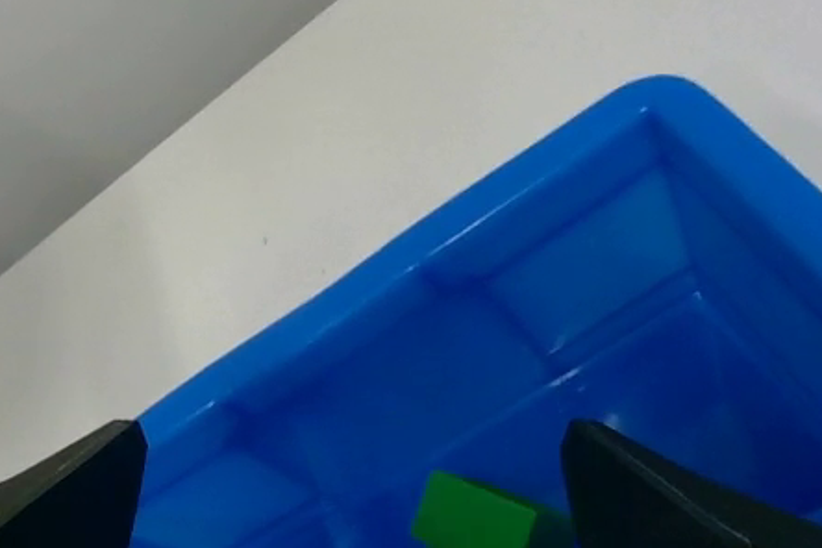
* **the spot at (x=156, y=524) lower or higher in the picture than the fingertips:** Lower.
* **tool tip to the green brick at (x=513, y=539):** 6.7 centimeters.
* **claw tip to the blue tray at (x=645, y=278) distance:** 10.9 centimeters.
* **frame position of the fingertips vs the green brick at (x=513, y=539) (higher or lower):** Higher.
